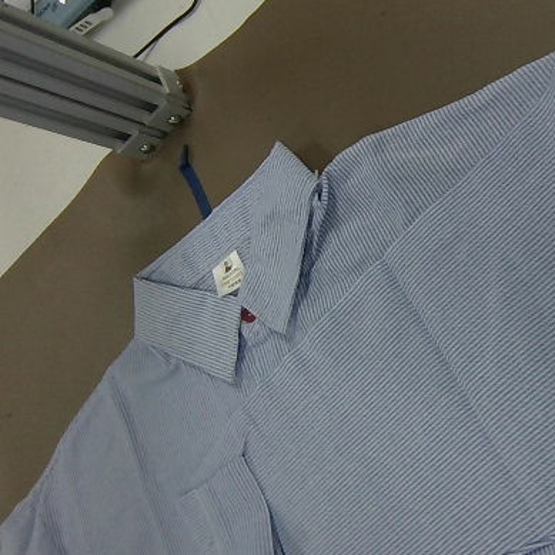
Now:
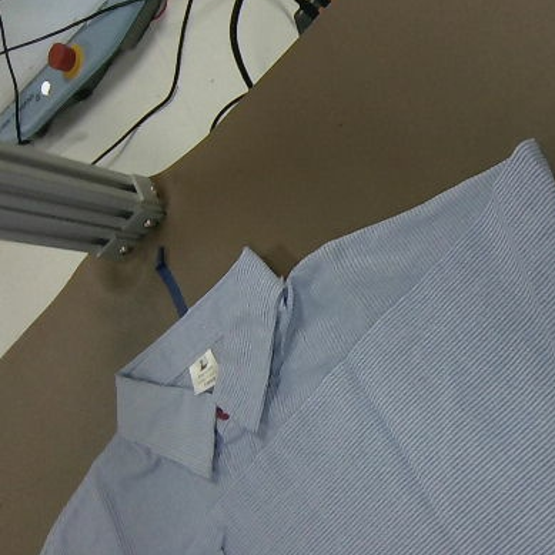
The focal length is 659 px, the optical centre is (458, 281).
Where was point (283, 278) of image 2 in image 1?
[317, 174]
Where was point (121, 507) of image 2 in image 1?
[137, 415]
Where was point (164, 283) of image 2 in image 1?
[188, 183]
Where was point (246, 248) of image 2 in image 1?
[277, 143]
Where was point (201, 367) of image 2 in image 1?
[226, 269]
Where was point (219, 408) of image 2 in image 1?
[244, 311]
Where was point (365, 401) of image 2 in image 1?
[404, 301]
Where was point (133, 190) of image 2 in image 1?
[158, 82]
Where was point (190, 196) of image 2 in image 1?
[218, 90]
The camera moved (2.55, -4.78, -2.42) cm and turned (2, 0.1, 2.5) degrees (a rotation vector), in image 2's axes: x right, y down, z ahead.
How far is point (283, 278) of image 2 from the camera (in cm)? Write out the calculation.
Match in image 1: (317, 174)
Lens distortion: small
Without the rotation = (317, 174) rotated by (-2, -0.1, -2.5) degrees = (312, 204)
Disparity in y = 204 - 278 = -74 px
Pixels from centre = 204 - 281 = -77 px
Depth = (focal length * move down - pixels from centre * move ahead) / disparity = (659 * (-4.78) - (-77) * (-2.42)) / (-74) = (-3150.02 - 186.34) / (-74) = -3336.36 / (-74) = 45.1 cm
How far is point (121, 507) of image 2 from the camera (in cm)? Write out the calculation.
Match in image 1: (137, 415)
Lens distortion: small
Without the rotation = (137, 415) rotated by (-2, -0.1, -2.5) degrees = (140, 453)
Disparity in y = 453 - 507 = -54 px
Pixels from centre = 453 - 281 = 172 px
Depth = (focal length * move down - pixels from centre * move ahead) / disparity = (659 * (-4.78) - 172 * (-2.42)) / (-54) = (-3150.02 - (-416.24)) / (-54) = -2733.78 / (-54) = 50.6 cm
